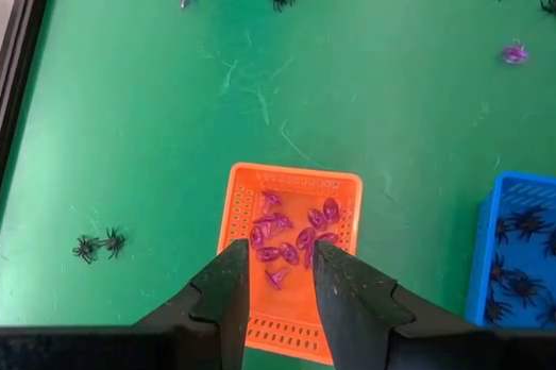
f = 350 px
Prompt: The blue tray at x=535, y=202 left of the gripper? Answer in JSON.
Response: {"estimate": false}

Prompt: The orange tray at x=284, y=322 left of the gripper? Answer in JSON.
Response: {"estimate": false}

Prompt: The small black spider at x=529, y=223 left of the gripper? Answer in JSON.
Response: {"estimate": false}

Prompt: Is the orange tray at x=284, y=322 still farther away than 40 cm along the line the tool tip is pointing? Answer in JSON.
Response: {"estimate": false}

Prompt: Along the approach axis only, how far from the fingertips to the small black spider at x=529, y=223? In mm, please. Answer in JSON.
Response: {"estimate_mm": 174}

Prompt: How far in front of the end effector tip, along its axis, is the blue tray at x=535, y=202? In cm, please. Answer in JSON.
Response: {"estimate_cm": 17.3}

